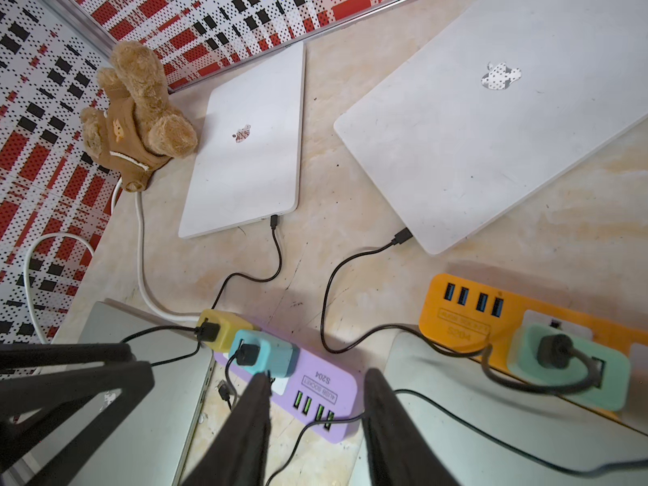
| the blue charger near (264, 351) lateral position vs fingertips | left 4 centimeters |
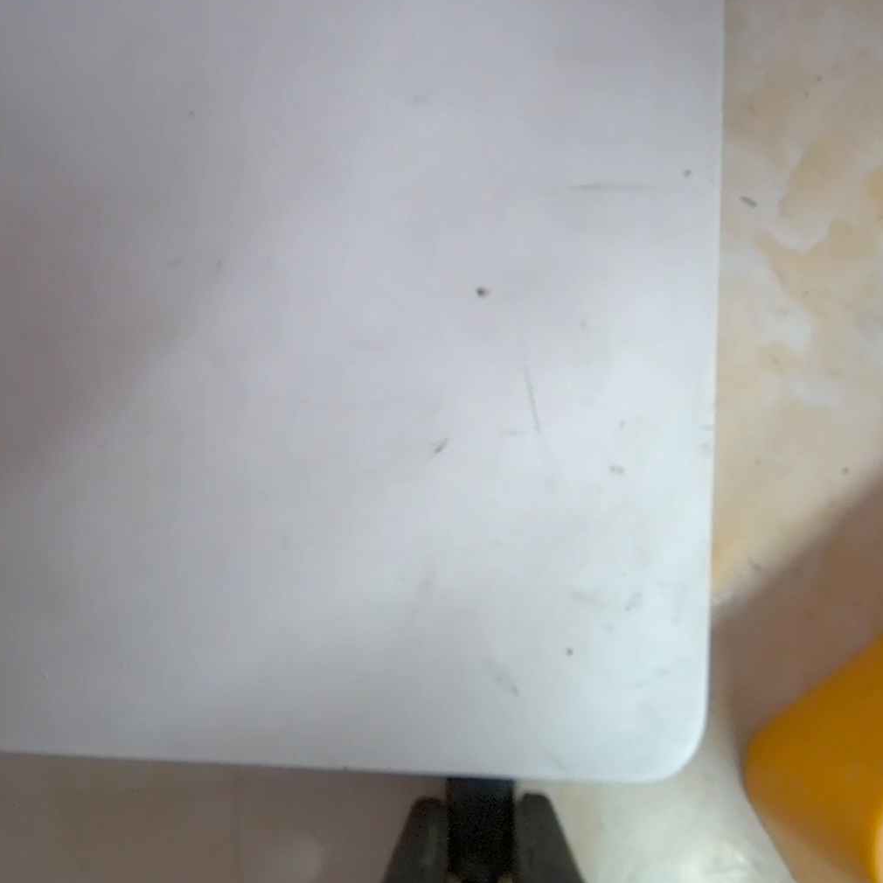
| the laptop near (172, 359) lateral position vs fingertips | left 5 centimeters |
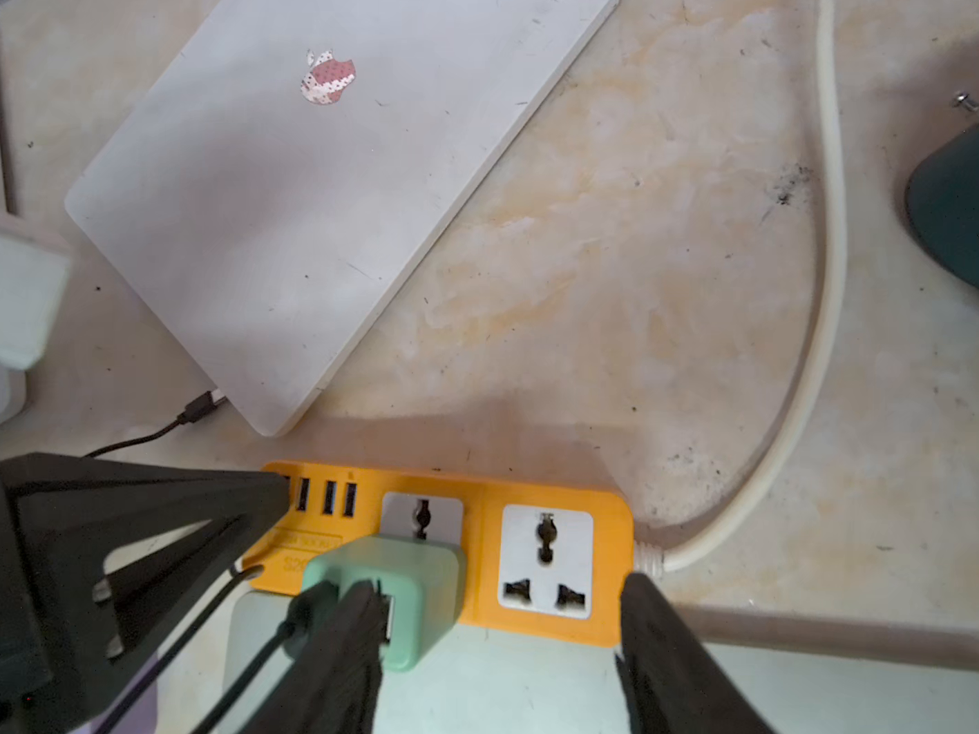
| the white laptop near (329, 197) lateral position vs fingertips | left 9 centimeters |
